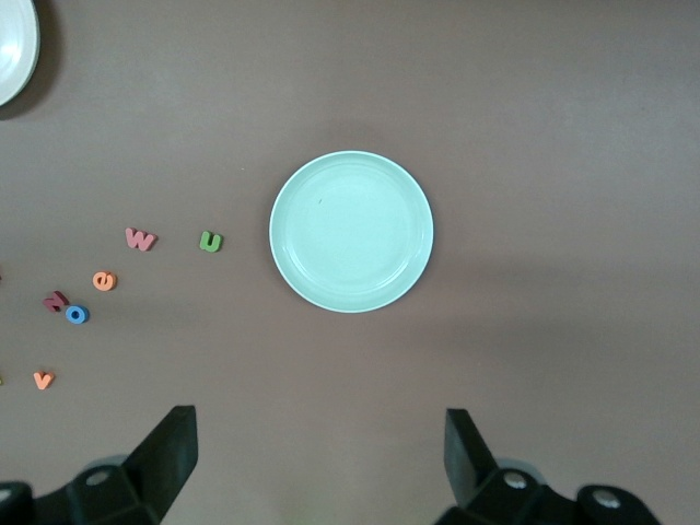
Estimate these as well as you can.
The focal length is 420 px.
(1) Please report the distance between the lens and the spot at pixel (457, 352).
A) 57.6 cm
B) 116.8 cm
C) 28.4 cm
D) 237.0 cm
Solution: A
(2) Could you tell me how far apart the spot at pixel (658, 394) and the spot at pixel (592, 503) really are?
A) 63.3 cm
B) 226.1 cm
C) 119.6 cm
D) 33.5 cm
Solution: A
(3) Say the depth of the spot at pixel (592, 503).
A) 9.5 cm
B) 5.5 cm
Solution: A
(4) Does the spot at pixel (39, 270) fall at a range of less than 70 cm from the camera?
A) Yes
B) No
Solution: A
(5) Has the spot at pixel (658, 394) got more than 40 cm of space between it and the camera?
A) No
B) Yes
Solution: B
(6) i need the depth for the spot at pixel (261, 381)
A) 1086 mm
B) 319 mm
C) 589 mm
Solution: C
